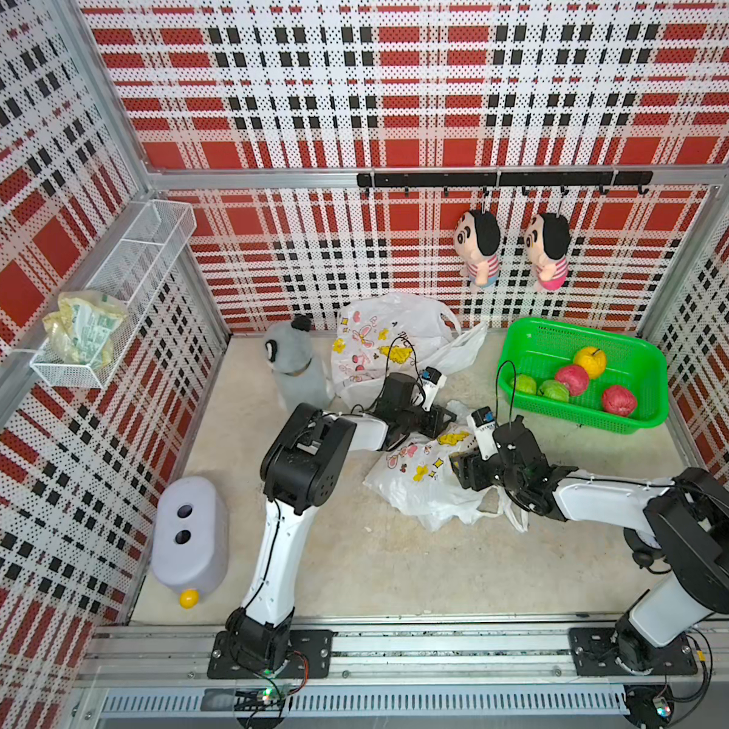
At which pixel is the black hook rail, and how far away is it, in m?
(601, 181), 0.895 m
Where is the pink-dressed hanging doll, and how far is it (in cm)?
(547, 239), 94.0 cm
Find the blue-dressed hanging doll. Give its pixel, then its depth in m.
(477, 234), 0.925 m
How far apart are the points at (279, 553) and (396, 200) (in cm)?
74.7
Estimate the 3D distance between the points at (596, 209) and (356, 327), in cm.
62.8
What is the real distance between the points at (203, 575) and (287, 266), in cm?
71.3
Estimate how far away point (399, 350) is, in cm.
114.1
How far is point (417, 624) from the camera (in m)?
0.80
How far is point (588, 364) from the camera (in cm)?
108.4
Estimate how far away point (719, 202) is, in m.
0.94
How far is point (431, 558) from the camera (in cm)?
85.7
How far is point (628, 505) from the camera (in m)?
0.54
